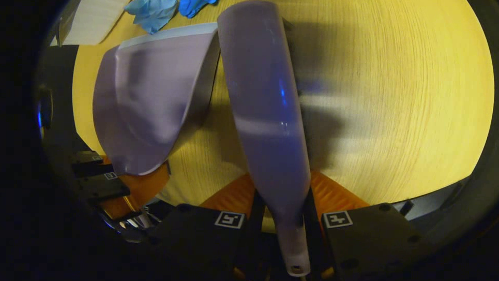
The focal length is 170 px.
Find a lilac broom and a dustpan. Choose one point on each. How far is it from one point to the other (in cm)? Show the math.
Lilac broom: at (266, 96), depth ≈ 7.9 cm
Dustpan: at (149, 91), depth ≈ 15.0 cm
Offset in the image plane ≈ 13.7 cm
Depth offset = 15.0 − 7.9 = 7.1 cm
Straight-line distance = √(offset in the image plane² + depth offset²) = √(13.7² + 7.1²) = 15.4 cm
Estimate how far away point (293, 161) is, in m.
0.087
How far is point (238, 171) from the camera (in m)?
0.153
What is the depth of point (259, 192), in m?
0.096
